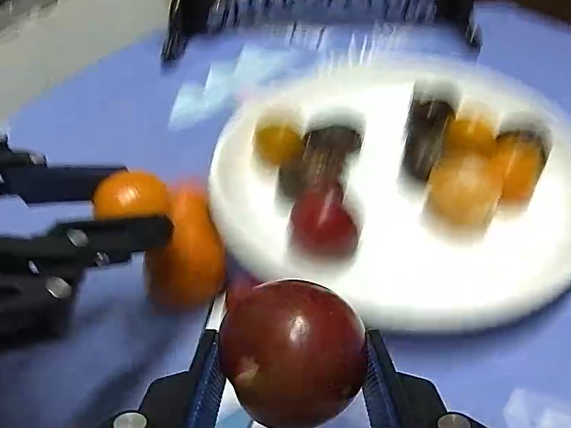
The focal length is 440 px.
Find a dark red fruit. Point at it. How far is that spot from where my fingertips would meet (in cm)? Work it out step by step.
Where the fingertips would meet: pixel (298, 351), depth ≈ 12.9 cm
Dark red fruit: pixel (292, 345), depth ≈ 10.0 cm
Ahead = object depth - fingertip depth = 10.0 - 12.9 = -2.9 cm
Right of the fingertips ≈ -0.1 cm
Down from the fingertips ≈ -1.0 cm
Straight-line distance = sqrt(ahead^2 + right^2 + down^2) = sqrt((-2.9)^2 + (-0.1)^2 + (-1.0)^2) = 3.1 cm
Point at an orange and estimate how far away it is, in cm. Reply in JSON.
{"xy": [127, 191], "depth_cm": 17.7}
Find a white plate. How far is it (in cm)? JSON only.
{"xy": [411, 278], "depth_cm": 22.8}
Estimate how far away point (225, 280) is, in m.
0.238
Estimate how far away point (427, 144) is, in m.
0.270
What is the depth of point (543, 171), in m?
0.270
